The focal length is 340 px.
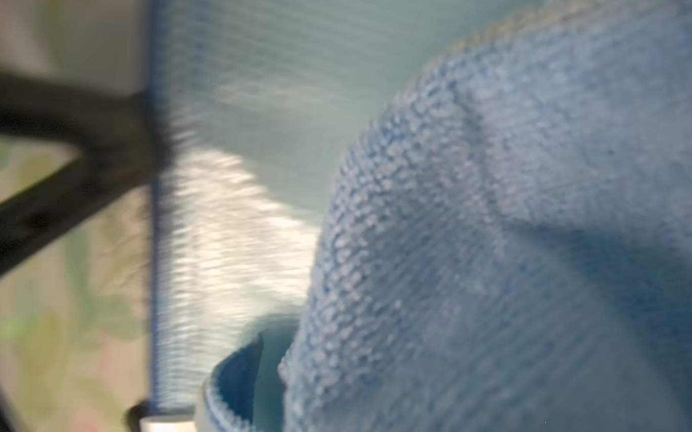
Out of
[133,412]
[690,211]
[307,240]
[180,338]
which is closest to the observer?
[690,211]

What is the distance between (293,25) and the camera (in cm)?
9.9

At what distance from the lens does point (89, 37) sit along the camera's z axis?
0.478ft

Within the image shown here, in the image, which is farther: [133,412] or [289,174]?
[133,412]

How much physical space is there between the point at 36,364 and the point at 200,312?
0.144 meters

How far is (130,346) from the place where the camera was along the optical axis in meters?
0.164

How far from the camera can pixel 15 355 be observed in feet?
0.717

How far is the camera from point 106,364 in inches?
6.92

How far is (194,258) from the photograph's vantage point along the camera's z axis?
5.14 inches

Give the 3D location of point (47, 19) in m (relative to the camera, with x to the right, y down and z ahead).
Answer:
(-0.118, -0.073, 0.159)

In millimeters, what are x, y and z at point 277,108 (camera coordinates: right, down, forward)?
(-19, -28, 103)

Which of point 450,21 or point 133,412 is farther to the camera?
point 133,412

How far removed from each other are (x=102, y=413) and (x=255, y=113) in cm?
17.1

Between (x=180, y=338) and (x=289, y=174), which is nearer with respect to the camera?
(x=289, y=174)

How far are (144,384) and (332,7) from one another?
0.539ft

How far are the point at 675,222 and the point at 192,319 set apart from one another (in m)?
0.153

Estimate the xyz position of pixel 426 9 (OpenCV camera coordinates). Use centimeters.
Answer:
(1.9, -4.5, 8.1)

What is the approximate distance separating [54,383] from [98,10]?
0.178 m

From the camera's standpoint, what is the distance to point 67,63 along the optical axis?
156 millimetres

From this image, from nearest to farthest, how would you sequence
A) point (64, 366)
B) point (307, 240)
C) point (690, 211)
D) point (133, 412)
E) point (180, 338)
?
point (690, 211), point (307, 240), point (180, 338), point (133, 412), point (64, 366)

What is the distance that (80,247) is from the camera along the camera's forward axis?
0.172 meters

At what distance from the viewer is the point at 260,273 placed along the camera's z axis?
114 mm
